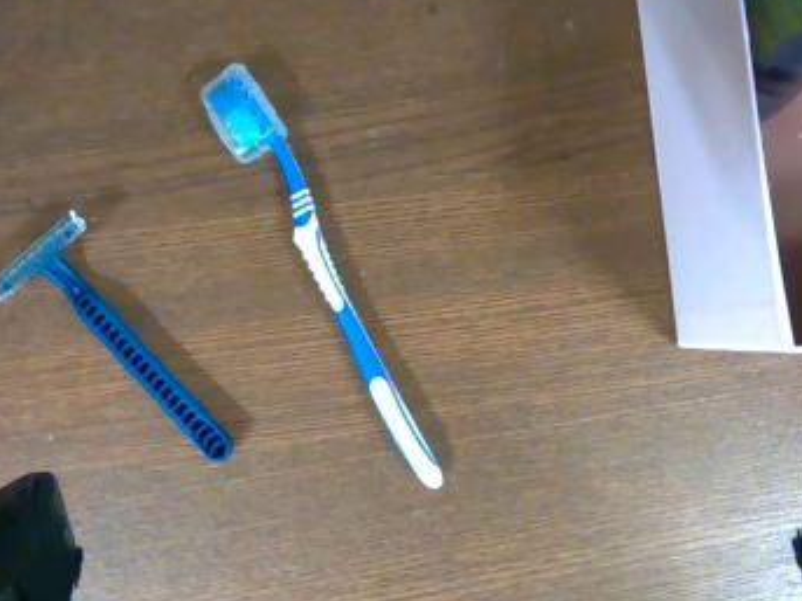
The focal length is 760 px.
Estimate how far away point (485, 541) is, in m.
0.31
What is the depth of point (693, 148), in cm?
28.7
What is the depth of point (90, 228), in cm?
31.3
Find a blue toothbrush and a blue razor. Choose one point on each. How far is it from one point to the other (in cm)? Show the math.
Blue toothbrush: at (242, 113), depth: about 30.9 cm
Blue razor: at (38, 263), depth: about 30.0 cm
Difference across the image: about 10.0 cm
Depth difference = 30.9 - 30.0 = 0.9 cm
Distance = sqrt(difference across the image^2 + depth difference^2) = sqrt(10.0^2 + 0.9^2) = 10.0 cm
